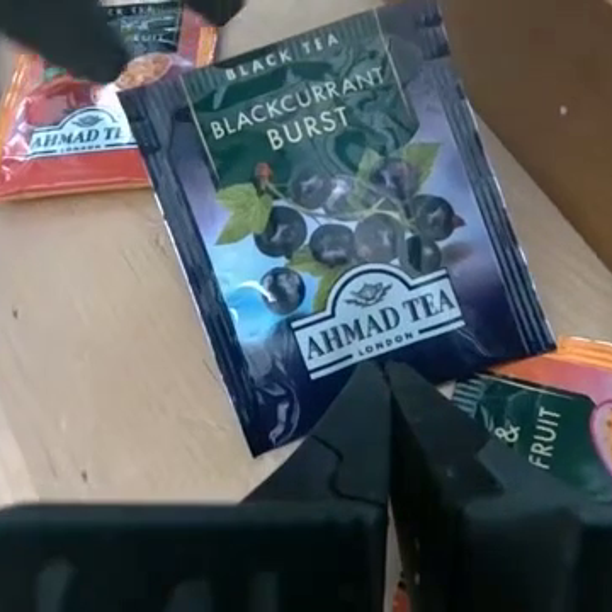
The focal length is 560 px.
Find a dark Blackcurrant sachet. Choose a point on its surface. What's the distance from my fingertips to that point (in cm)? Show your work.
Where the fingertips would meet: at (390, 397), depth ≈ 10.9 cm
Dark Blackcurrant sachet: at (325, 184), depth ≈ 10.8 cm
Ahead = object depth - fingertip depth = 10.8 - 10.9 = -0.1 cm
Right of the fingertips ≈ -1.3 cm
Down from the fingertips ≈ -4.2 cm
Distance = √(ahead² + right² + down²) = √((-0.1)² + (-1.3)² + (-4.2)²) = 4.4 cm
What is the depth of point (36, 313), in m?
0.130
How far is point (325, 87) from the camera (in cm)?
10.9
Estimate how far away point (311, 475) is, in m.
0.064
